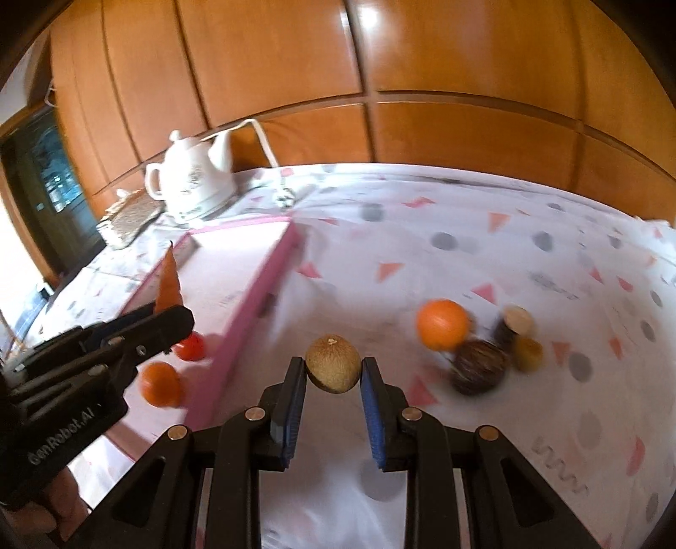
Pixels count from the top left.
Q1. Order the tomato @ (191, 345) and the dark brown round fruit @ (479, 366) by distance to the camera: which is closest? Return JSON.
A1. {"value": "dark brown round fruit"}

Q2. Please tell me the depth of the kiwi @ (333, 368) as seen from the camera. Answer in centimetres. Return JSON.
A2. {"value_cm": 11}

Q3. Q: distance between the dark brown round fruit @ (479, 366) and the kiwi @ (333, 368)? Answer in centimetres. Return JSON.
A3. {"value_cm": 11}

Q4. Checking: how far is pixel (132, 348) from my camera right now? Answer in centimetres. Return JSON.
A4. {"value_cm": 8}

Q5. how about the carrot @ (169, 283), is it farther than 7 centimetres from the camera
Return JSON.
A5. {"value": true}

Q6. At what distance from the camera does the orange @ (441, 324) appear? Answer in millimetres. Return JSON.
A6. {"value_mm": 171}

